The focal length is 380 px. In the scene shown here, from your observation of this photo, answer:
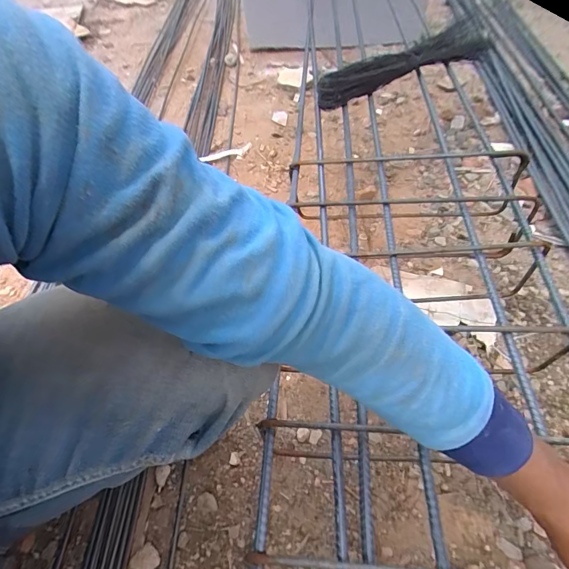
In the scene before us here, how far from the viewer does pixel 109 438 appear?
25.9 centimetres

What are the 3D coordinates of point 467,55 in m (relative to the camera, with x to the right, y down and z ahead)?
(0.389, -0.485, 0.808)

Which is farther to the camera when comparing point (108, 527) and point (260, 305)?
point (108, 527)

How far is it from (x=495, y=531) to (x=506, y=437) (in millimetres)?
311

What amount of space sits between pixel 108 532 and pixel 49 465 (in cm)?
28.9

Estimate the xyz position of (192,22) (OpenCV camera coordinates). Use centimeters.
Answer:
(-37.4, -106.4, 154.5)

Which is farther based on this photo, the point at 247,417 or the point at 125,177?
the point at 247,417

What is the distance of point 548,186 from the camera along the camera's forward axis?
827mm

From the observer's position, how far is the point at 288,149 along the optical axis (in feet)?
3.139

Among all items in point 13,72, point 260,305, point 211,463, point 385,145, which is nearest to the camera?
point 13,72

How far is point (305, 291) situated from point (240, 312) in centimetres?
3.9

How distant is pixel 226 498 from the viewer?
0.505 metres

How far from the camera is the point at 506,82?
114.6cm

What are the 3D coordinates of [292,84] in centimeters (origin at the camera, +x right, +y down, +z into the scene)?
(2.4, -61.5, 116.7)

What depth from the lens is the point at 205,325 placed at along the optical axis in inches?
7.85

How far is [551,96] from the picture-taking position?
3.532 feet

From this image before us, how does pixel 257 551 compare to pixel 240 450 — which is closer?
pixel 257 551

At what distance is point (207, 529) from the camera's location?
0.483m

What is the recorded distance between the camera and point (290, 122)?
1055 mm

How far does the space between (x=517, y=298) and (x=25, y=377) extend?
27.93 inches

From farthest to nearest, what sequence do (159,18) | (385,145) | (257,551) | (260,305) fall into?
(159,18)
(385,145)
(257,551)
(260,305)

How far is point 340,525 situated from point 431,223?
0.614 metres

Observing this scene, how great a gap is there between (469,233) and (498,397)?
0.576m
